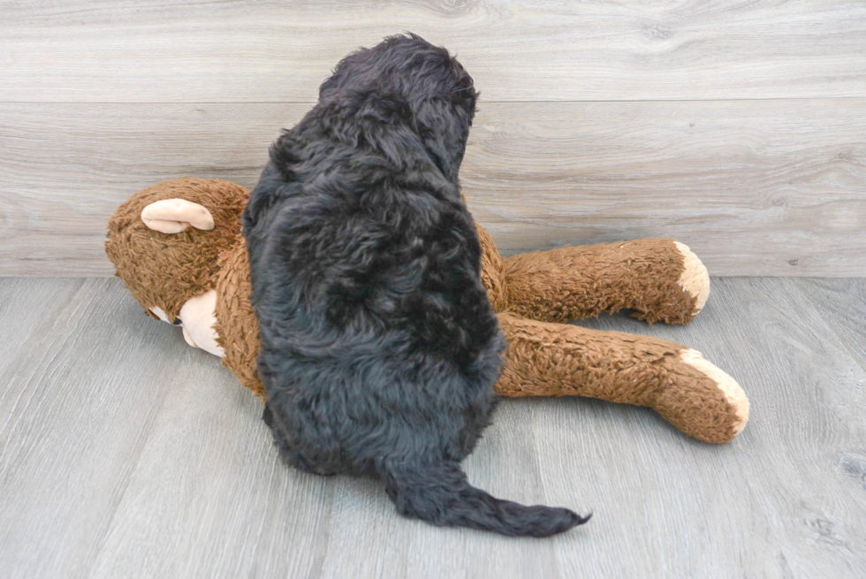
Input: What's the minimum gripper opening that fits around the black puppy?
a. 74 millimetres b. 156 millimetres c. 17 millimetres d. 35 millimetres
Output: b. 156 millimetres
Input: Who's closer to the camera, the brown teddy bear or the black puppy?
a. the black puppy b. the brown teddy bear
Output: a. the black puppy
Input: Actual length of the brown teddy bear, please.
a. 2563 millimetres b. 541 millimetres c. 909 millimetres d. 1526 millimetres
Output: b. 541 millimetres
